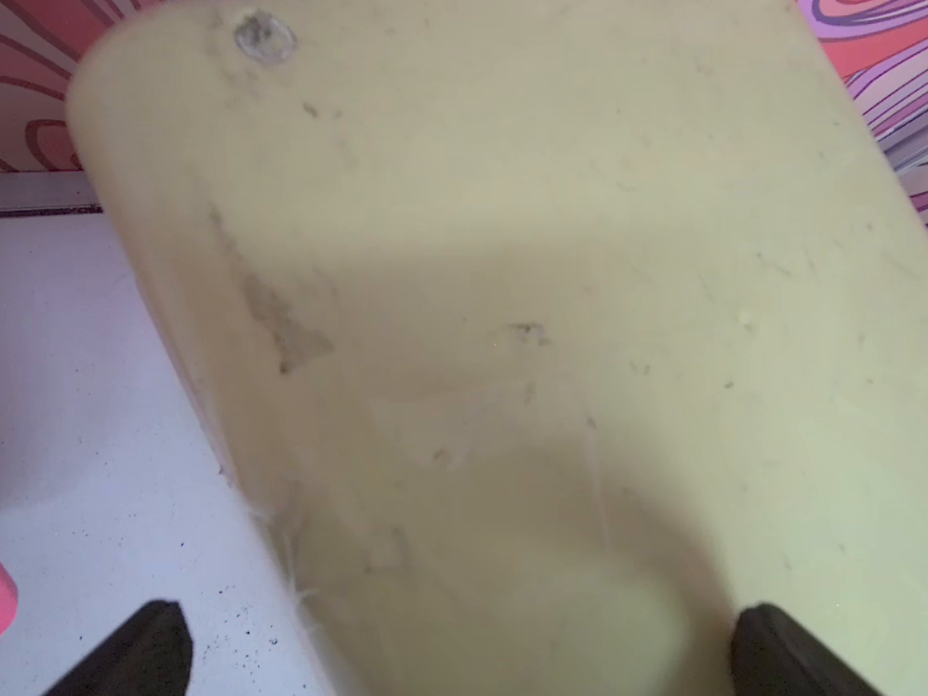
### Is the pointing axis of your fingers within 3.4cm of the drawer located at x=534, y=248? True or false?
false

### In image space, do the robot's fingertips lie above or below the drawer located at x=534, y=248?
below

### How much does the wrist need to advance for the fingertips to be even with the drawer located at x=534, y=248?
around 1.5in

